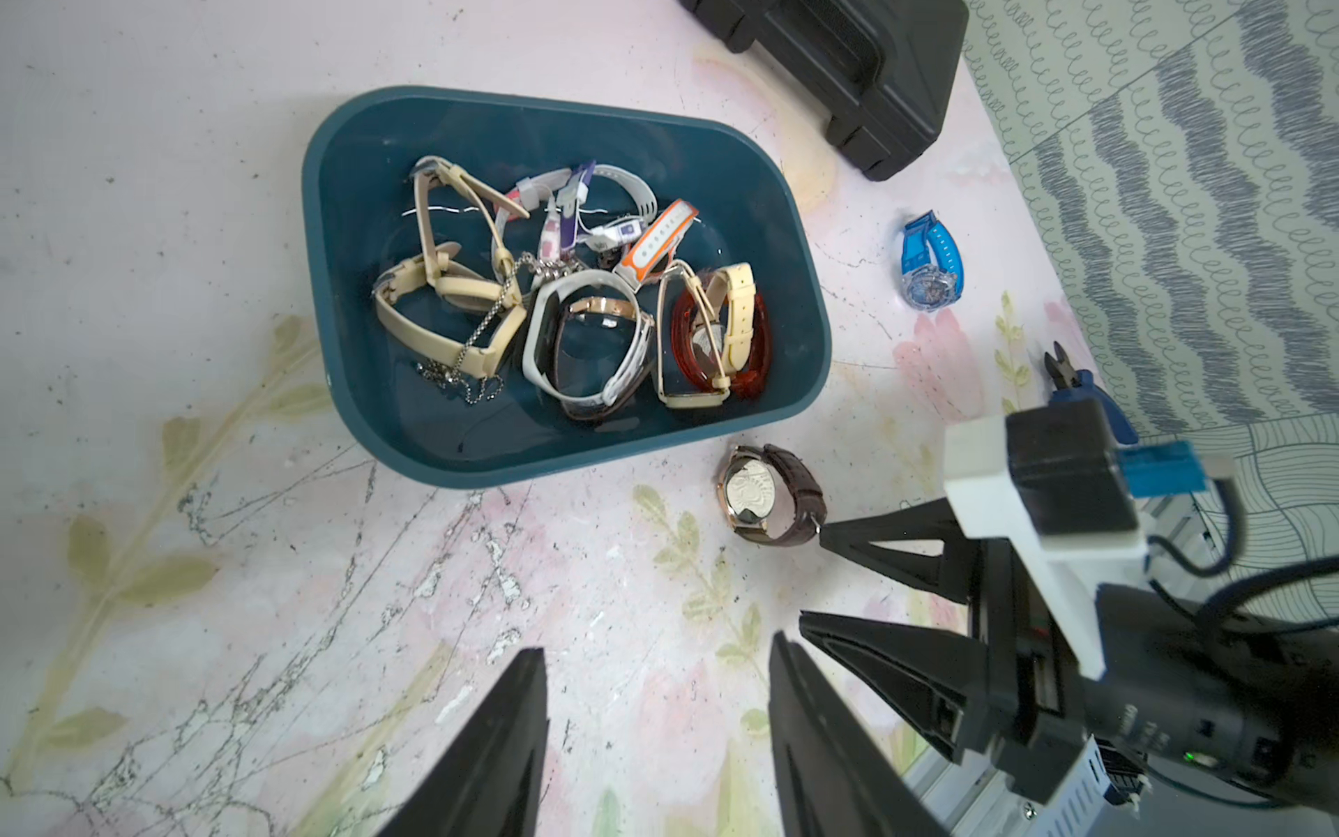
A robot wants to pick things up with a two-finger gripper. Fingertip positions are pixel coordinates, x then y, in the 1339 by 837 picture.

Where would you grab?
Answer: [[892, 229], [953, 315]]

